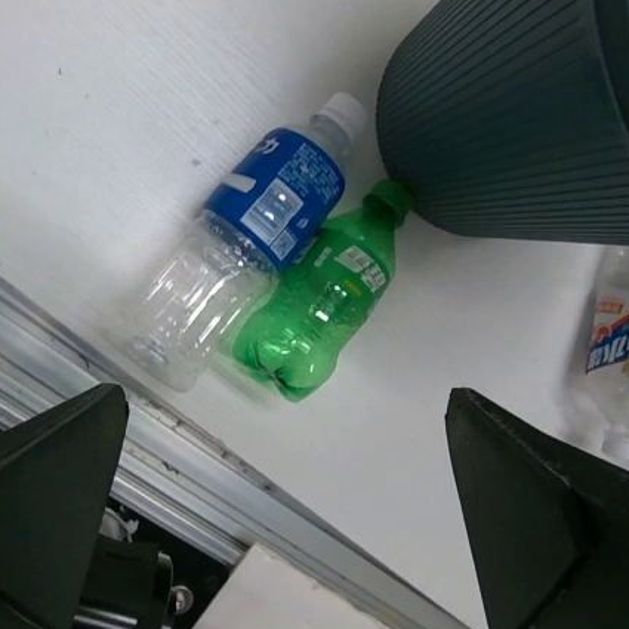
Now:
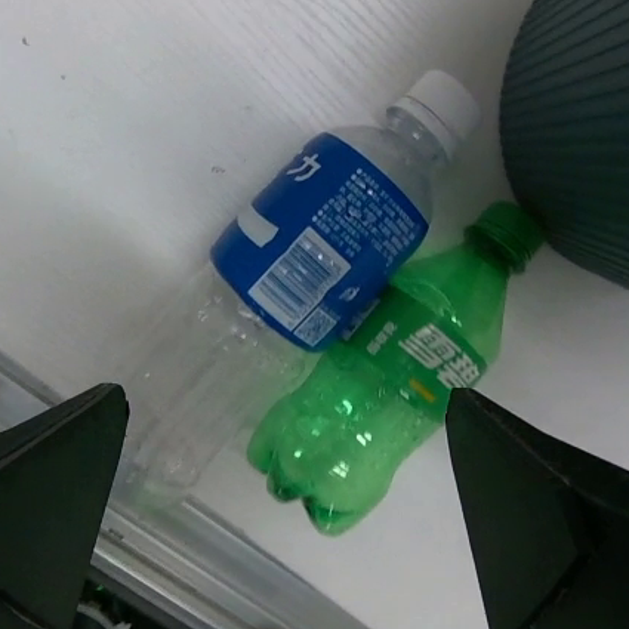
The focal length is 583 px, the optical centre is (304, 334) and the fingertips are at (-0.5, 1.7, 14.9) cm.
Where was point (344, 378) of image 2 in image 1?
[300, 286]
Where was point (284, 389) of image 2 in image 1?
[261, 298]
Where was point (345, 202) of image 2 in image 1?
[297, 162]
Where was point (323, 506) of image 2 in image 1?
[291, 385]
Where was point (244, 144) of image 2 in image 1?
[214, 145]
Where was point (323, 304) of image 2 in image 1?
[288, 227]
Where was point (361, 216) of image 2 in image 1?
[308, 171]
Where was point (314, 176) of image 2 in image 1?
[275, 150]
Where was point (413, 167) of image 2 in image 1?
[333, 148]
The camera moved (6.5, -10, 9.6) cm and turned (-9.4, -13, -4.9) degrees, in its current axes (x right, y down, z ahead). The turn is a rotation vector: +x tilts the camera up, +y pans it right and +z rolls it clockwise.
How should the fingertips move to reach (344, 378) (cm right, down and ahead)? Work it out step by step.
In image 1: (300, 286)
Lens distortion: small
Corrected for the turn = (300, 286) rotated by (9.4, 13, 4.9) degrees = (445, 190)
Shift in y = 190 - 378 = -188 px
Pixels from centre = 190 - 334 = -144 px
Depth = (focal length * move down - pixels from centre * move ahead) / shift = (583 * (-10) - (-144) * 9.6) / (-188) = (-5830 - (-1382.4)) / (-188) = -4447.6 / (-188) = 23.7 cm
Right of the camera = (x - centre x) * depth / focal length = (344 - 304) * 23.7 / 583 = 1.6 cm
Down from the camera = (y - centre y) * depth / focal length = (378 - 334) * 23.7 / 583 = 1.8 cm
From the fingertips = (right, down, depth) - fingertips = (1.6, 1.8, 23.7) - (-0.5, 1.7, 14.9) = (2.1, 0.1, 8.8) cm
Would closing now pinch that exact spot? no
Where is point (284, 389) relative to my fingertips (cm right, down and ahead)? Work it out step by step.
In image 1: (261, 298)
Lens distortion: small
Corrected for the turn = (261, 298) rotated by (9.4, 13, 4.9) degrees = (402, 201)
Shift in y = 201 - 389 = -188 px
Pixels from centre = 201 - 334 = -133 px
Depth = (focal length * move down - pixels from centre * move ahead) / shift = (583 * (-10) - (-133) * 9.6) / (-188) = (-5830 - (-1276.8)) / (-188) = -4553.2 / (-188) = 24.2 cm
Right of the camera = (x - centre x) * depth / focal length = (284 - 304) * 24.2 / 583 = -0.8 cm
Down from the camera = (y - centre y) * depth / focal length = (389 - 334) * 24.2 / 583 = 2.3 cm
From the fingertips = (right, down, depth) - fingertips = (-0.8, 2.3, 24.2) - (-0.5, 1.7, 14.9) = (-0.3, 0.6, 9.3) cm
Would closing now pinch that exact spot? no
